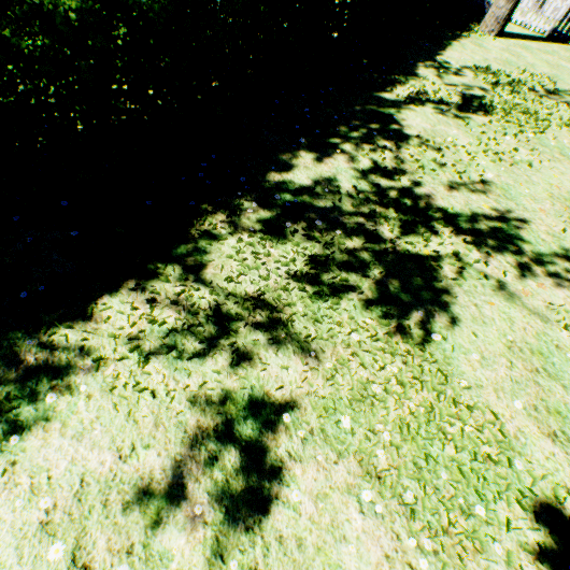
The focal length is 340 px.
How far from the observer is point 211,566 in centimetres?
261

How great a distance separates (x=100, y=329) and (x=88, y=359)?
32 centimetres

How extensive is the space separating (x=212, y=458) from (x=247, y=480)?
346 millimetres

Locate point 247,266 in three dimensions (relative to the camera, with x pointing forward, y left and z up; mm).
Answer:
(4190, 466, 241)

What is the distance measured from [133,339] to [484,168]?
694cm

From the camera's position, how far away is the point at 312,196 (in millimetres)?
5262

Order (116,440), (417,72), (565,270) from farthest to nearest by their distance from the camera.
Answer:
(417,72) → (565,270) → (116,440)

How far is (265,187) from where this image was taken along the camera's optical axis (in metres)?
5.16

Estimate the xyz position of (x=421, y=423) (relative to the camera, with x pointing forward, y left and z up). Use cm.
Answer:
(352, -132, -134)

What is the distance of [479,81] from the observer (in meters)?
9.51

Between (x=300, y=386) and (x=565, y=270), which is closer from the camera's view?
(x=300, y=386)

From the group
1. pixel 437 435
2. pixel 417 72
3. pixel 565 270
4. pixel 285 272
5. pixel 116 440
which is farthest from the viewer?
pixel 417 72

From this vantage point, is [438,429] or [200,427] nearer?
[200,427]

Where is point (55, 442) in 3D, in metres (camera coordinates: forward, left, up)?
(2.81, 1.90, -1.29)

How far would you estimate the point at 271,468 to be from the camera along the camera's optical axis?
10.0ft

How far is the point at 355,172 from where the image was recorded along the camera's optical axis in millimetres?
5849

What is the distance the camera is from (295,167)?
560cm

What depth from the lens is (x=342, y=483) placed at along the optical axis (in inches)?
122

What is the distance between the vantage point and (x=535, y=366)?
4274 mm

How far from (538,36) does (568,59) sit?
2209 millimetres

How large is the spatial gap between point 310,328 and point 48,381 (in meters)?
2.54

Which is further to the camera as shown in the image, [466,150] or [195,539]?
[466,150]

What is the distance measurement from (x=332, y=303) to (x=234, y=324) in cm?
120
